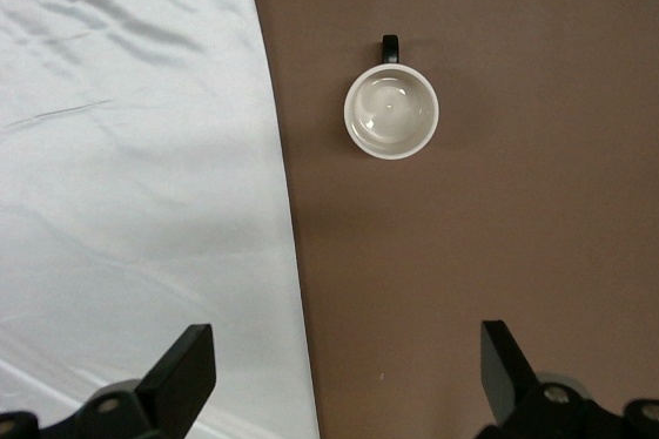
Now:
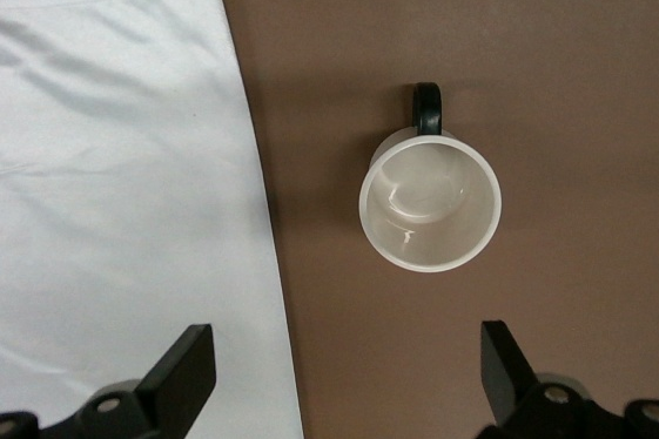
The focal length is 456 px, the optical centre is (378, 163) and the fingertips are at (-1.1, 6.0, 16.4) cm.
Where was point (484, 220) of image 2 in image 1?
[428, 124]
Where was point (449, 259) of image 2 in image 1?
[403, 150]
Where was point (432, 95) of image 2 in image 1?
[392, 40]
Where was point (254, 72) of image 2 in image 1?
[271, 32]
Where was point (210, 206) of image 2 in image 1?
[237, 130]
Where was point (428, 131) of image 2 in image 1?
[388, 63]
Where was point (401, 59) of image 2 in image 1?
[374, 23]
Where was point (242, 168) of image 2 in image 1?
[261, 101]
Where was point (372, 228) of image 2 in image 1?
[354, 130]
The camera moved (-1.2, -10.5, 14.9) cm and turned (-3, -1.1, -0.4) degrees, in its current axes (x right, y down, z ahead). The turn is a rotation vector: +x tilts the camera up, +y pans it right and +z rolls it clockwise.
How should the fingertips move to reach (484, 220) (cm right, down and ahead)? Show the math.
Same point in image 1: (428, 124)
Lens distortion: small
With the camera's turn undone = (428, 124) rotated by (3, 1.1, 0.4) degrees = (438, 100)
Disparity in y = 100 − 220 = -120 px
Pixels from centre = 100 − 163 = -63 px
Depth = (focal length × move down − pixels from centre × move ahead) / disparity = (456 × (-10.5) − (-63) × 14.9) / (-120) = (-4788 − (-938.7)) / (-120) = -3849.3 / (-120) = 32.1 cm
Right of the camera = (x − centre x) × depth / focal length = (484 − 378) × 32.1 / 456 = 7.5 cm
Down from the camera = (y − centre y) × depth / focal length = (220 − 163) × 32.1 / 456 = 4.0 cm
Offset = (right, down, depth) − fingertips = (7.5, 4.0, 32.1) − (-1.1, 6.0, 16.4) = (8.6, -2.0, 15.7) cm
Would the fingertips close on that exact spot? no
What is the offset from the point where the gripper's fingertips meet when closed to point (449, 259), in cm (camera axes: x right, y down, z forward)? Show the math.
Same point in image 1: (403, 150)
Lens distortion: small
With the camera's turn undone = (403, 150) rotated by (3, 1.1, 0.4) degrees = (412, 126)
Disparity in y = 126 − 259 = -133 px
Pixels from centre = 126 − 163 = -37 px
Depth = (focal length × move down − pixels from centre × move ahead) / disparity = (456 × (-10.5) − (-37) × 14.9) / (-133) = (-4788 − (-551.3)) / (-133) = -4236.7 / (-133) = 31.9 cm
Right of the camera = (x − centre x) × depth / focal length = (449 − 378) × 31.9 / 456 = 5.0 cm
Down from the camera = (y − centre y) × depth / focal length = (259 − 163) × 31.9 / 456 = 6.7 cm
Offset = (right, down, depth) − fingertips = (5.0, 6.7, 31.9) − (-1.1, 6.0, 16.4) = (6.1, 0.7, 15.5) cm
Would the fingertips close on that exact spot? no
